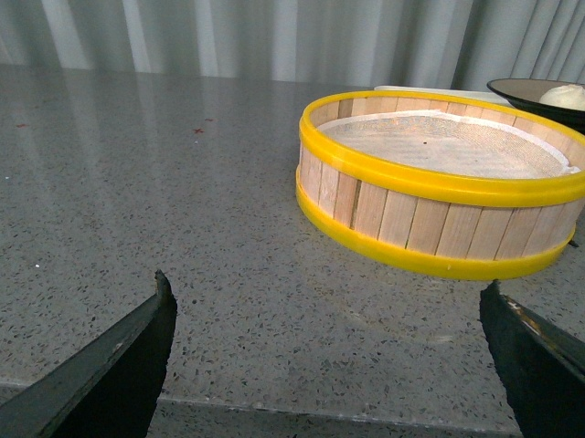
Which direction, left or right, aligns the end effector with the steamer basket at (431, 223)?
right
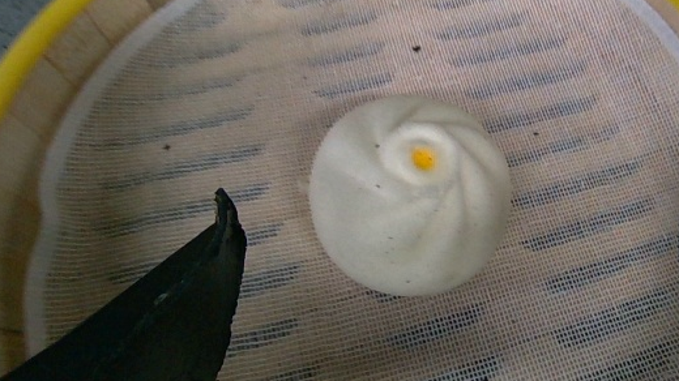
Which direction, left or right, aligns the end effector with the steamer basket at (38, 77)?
left
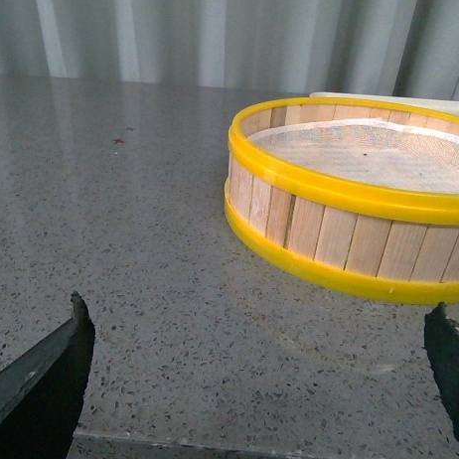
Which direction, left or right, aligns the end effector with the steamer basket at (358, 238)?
right
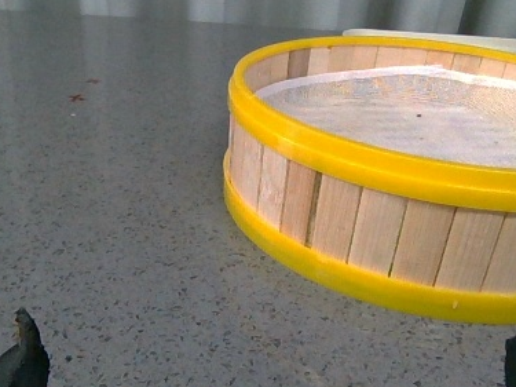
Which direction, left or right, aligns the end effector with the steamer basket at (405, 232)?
right
